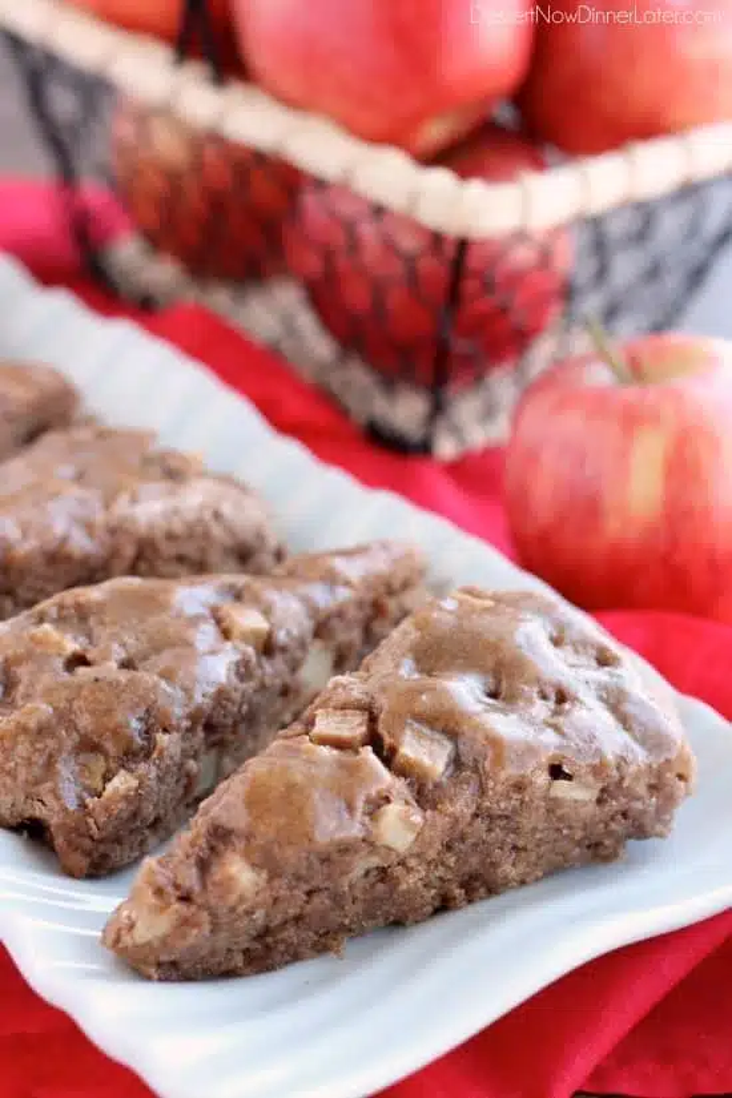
Of the apple in basket @ (413, 274) and the cinnamon colored scone @ (415, 792), the more distant from the viewpoint is the apple in basket.
From the image, the width of the apple in basket @ (413, 274) is estimated at 7.4 centimeters.
The apple stem is at a depth of 51.9 centimeters.
The real-world length of the cinnamon colored scone @ (415, 792) comes to approximately 11.1 centimeters.
